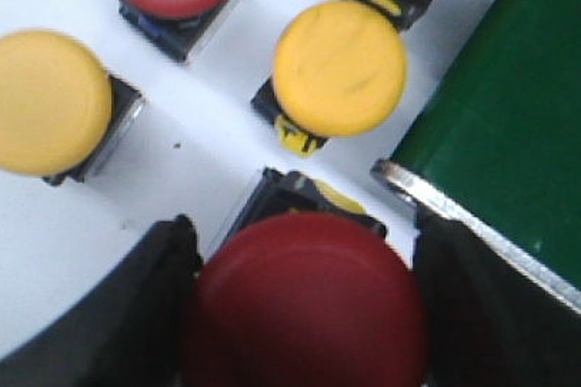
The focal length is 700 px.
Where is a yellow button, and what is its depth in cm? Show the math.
Pixel: (36, 89)
Edge pixels: (35, 30), (35, 174)
Span in the image = 174 - 30 = 144 px
True span: about 3.8 cm
Distance from the camera = focal length * true span / span in the image = 700 * 3.8 / 144 = 18.5 cm
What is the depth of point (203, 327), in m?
0.11
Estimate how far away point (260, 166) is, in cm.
26.6
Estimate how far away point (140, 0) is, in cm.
19.2
